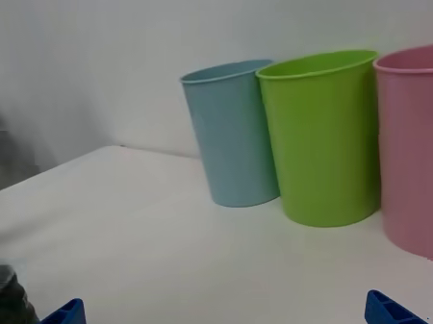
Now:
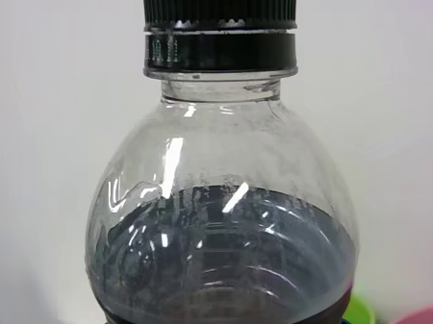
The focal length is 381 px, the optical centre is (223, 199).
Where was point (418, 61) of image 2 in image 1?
out of view
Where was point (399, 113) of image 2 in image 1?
out of view
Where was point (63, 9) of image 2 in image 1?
out of view
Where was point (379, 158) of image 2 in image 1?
out of view
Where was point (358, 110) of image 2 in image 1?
out of view
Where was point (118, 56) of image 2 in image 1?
out of view
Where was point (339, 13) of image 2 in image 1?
out of view
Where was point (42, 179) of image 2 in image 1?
out of view
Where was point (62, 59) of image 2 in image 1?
out of view
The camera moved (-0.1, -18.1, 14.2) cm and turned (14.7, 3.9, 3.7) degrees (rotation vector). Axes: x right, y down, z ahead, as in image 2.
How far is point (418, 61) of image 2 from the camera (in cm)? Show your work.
In image 1: out of view, so can't triangulate
Estimated depth ~ 34.6 cm
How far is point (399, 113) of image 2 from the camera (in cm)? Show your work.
In image 1: out of view, so can't triangulate
Estimated depth ~ 36.8 cm
